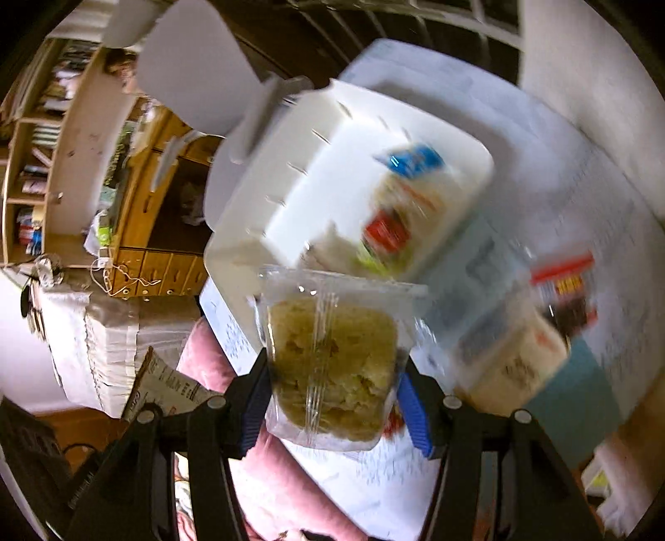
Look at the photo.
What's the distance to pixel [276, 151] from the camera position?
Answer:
310 millimeters
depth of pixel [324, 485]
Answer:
339 millimeters
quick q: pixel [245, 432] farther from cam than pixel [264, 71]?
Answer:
no
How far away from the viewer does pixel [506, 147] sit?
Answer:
207 millimeters
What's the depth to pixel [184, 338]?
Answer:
1522 millimeters
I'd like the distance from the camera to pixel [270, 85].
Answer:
414 millimeters
